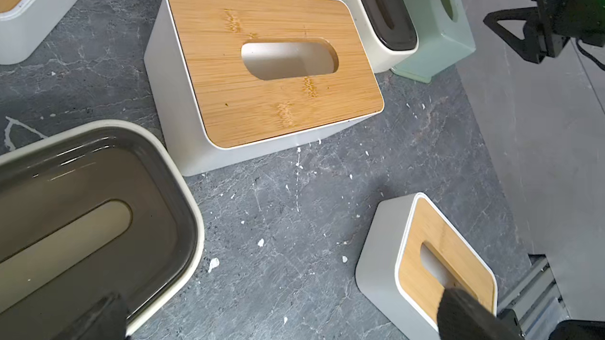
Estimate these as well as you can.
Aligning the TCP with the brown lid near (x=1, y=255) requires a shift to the left.
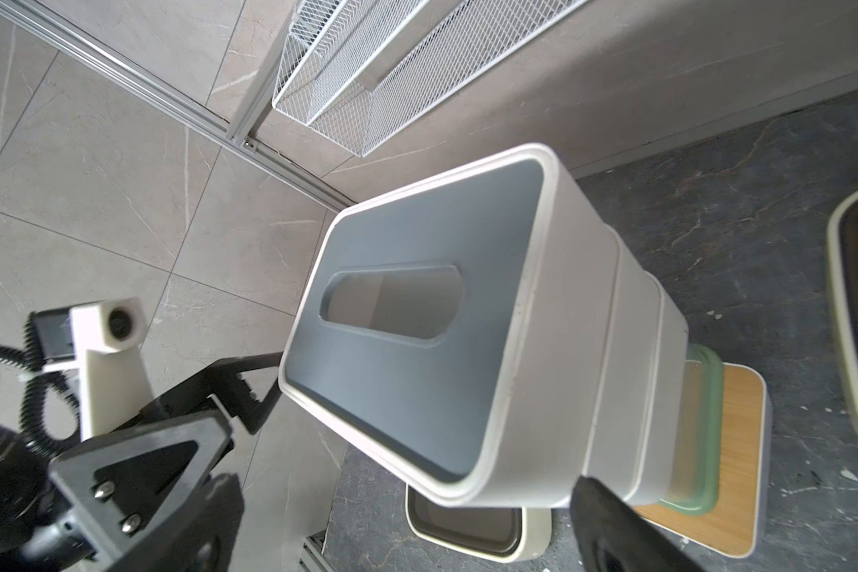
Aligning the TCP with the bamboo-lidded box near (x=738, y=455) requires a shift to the right.
